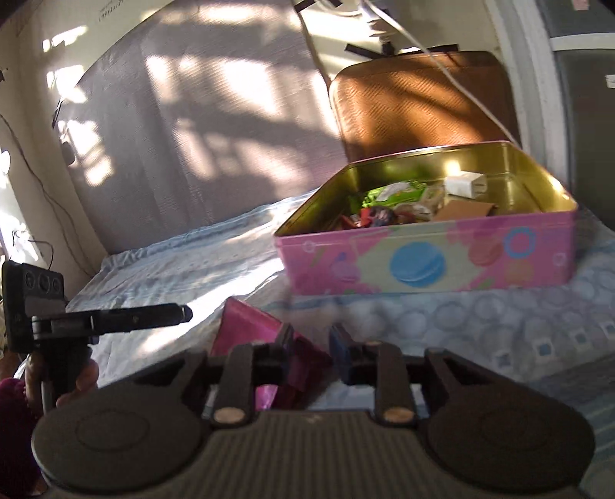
Input: I'd like the distance from the camera to pixel (493,125). In metres, please. Digits only.
Output: 0.420
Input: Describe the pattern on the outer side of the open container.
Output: It is pink with colourful round spots, including a solid blue circle and a blue ring.
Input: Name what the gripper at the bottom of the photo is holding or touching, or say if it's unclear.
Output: Unclear; a dark pink folded object is by its jaws.
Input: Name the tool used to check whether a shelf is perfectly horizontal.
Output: A spirit level.
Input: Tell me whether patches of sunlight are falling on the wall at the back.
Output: Yes, there are bright patches.
Input: Relative to the camera, is the tin near (427,253) nearer than pixel (484,232)?
Output: No.
